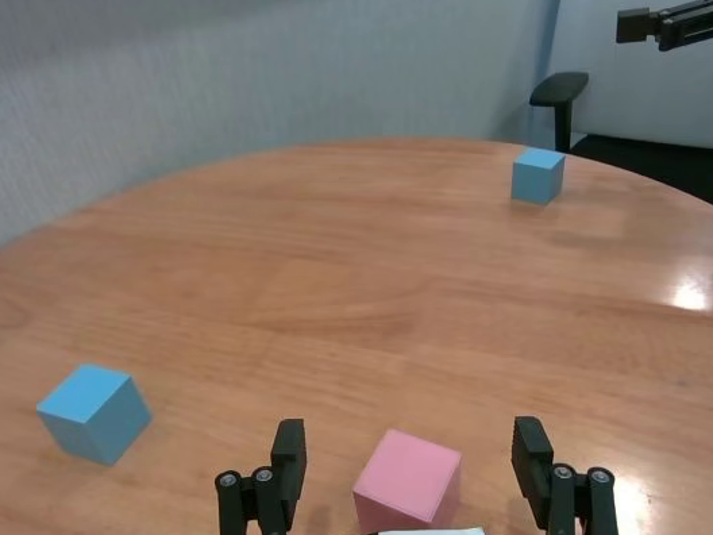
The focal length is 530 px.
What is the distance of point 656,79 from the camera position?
1.180 m

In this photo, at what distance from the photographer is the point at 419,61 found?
87.2 cm

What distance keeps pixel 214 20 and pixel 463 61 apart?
57.8 centimetres

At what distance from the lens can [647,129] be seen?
1238 millimetres

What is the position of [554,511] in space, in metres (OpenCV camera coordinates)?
(0.049, 0.061, 0.127)

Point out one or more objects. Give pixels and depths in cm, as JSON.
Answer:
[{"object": "pink block", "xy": [409, 480], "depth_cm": 18.1}, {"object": "dark chair", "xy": [561, 89], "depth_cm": 113.6}]

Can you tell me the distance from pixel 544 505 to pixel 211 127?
1.747 feet

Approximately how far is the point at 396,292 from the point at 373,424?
10.2 cm

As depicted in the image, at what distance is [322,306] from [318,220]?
10.9 cm

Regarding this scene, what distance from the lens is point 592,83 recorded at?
1255 millimetres

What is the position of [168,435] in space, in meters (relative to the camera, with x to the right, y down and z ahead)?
(-0.090, 0.080, 0.252)

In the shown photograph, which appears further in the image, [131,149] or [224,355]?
[131,149]

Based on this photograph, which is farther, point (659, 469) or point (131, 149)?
point (131, 149)

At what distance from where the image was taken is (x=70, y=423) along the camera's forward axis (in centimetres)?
22.8

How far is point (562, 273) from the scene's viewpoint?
32.4 cm

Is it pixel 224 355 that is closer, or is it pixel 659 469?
pixel 659 469

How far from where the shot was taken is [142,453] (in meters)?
0.245

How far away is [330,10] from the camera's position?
676 mm
